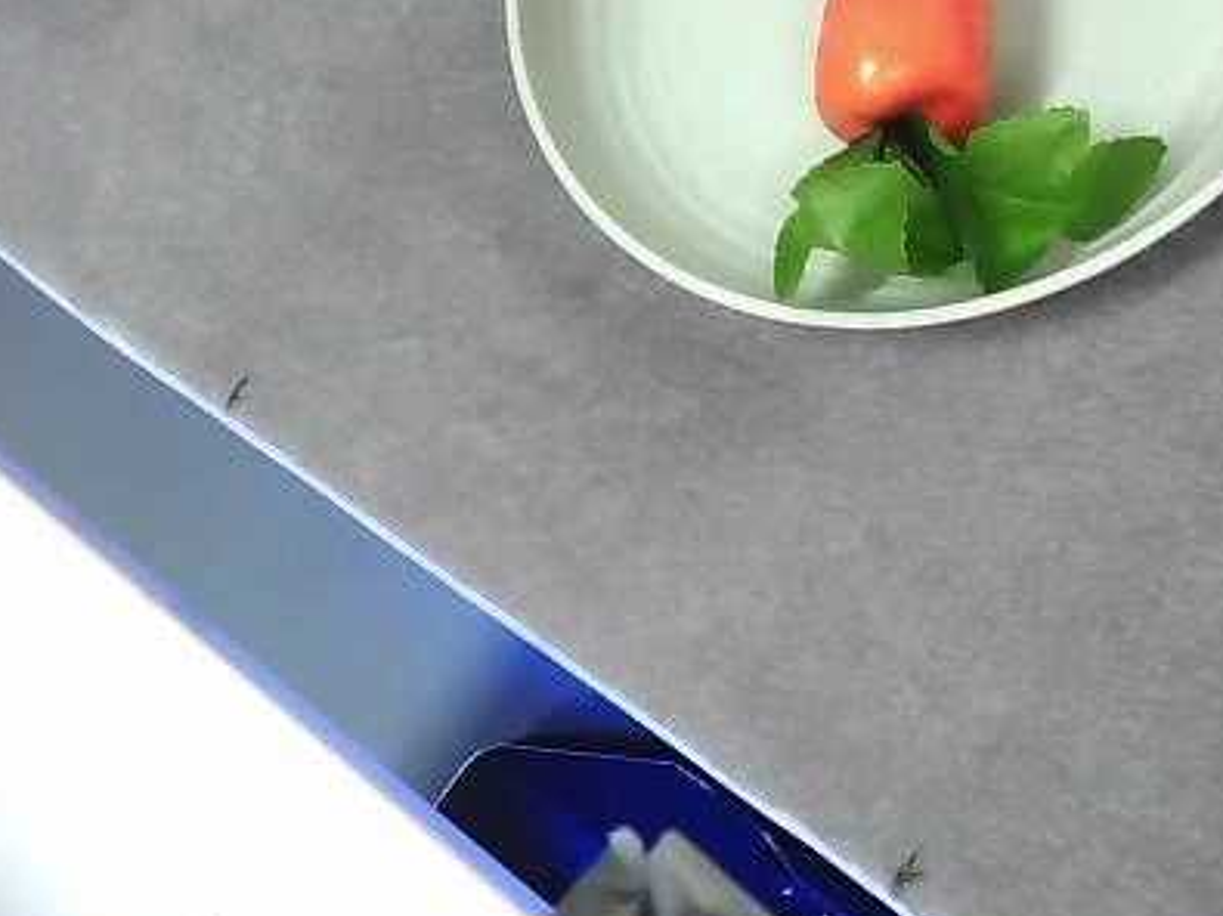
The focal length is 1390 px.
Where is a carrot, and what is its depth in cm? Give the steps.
Position in the image: (905, 41)
Endpoints: (828, 7), (989, 7)
Span in the image = 989 - 828 = 161 px
Physical span ~ 3.5 cm
Distance = focal length * physical span / span in the image = 1390 * 3.5 / 161 = 30.2 cm
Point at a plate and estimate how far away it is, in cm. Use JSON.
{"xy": [1178, 4], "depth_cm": 31.9}
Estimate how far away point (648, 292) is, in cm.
35.3
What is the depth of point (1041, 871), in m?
0.30
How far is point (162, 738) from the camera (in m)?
0.38
